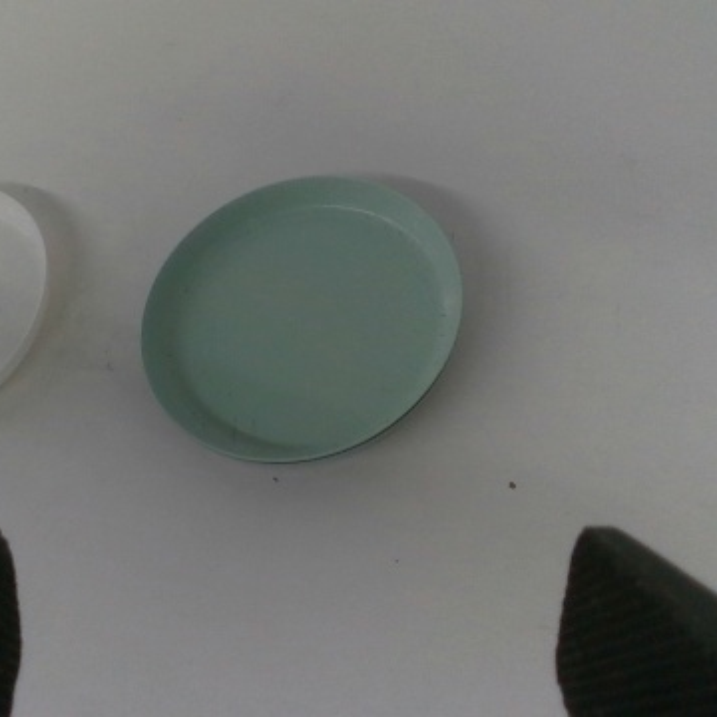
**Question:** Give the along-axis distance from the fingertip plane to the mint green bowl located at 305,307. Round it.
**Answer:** 16 inches

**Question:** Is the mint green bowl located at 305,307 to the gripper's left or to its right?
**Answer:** Right

